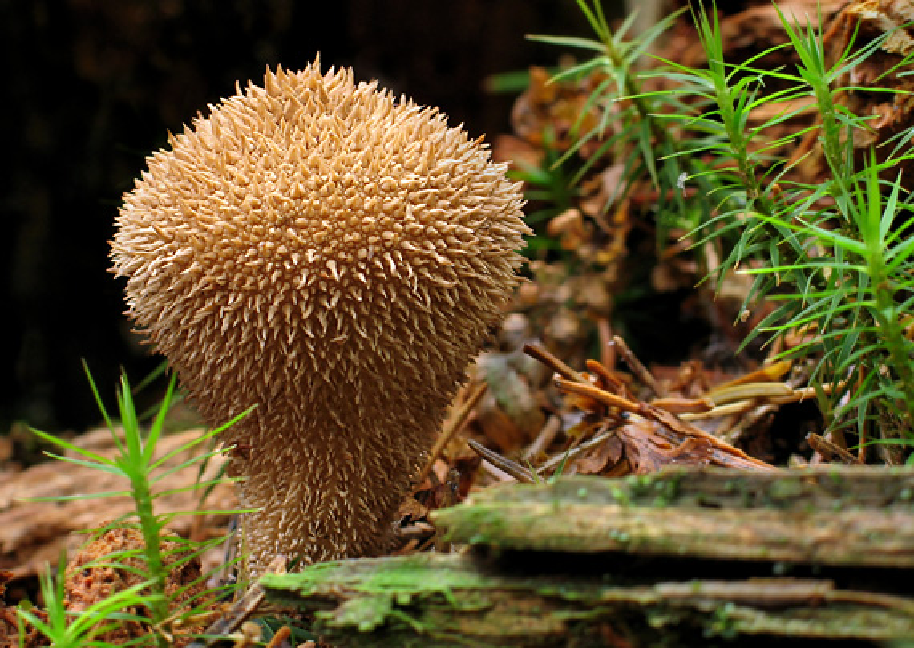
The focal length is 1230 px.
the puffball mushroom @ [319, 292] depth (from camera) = 11.4 centimeters.
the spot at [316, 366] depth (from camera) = 11.6 centimeters.
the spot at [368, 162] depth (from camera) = 11.6 centimeters.
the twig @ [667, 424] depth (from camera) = 13.4 centimeters.
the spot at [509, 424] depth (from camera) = 16.1 centimeters.
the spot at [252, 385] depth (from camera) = 11.9 centimeters.
